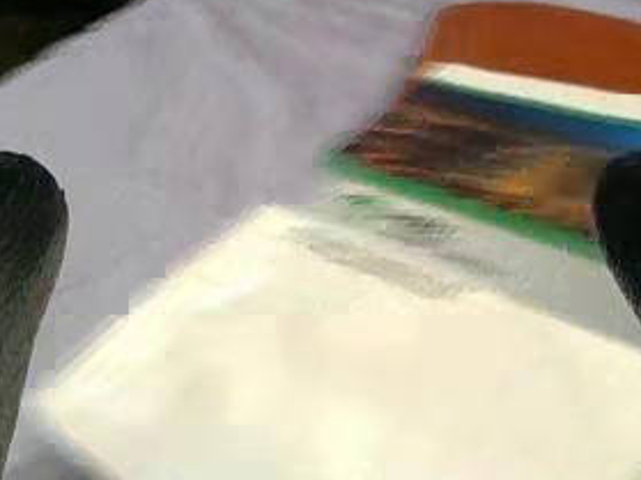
In the actual world, point column 529, row 274 is how far from the spot at column 391, row 407 in mm?

around 76 millimetres

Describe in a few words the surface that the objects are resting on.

A pale greyish-purple surface

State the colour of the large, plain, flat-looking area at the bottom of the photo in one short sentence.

It is cream.

Farther one, point column 481, row 207 or point column 421, row 93?

point column 421, row 93

Tell me the distance between point column 214, row 446 and point column 481, row 207. Give it in mm.

around 146 millimetres

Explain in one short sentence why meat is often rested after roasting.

Resting helps the meat keep its juices when it is cut.

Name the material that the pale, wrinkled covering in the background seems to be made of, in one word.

Fabric

Depth of the spot at column 391, row 407 from the viewer in mm?

around 311 millimetres

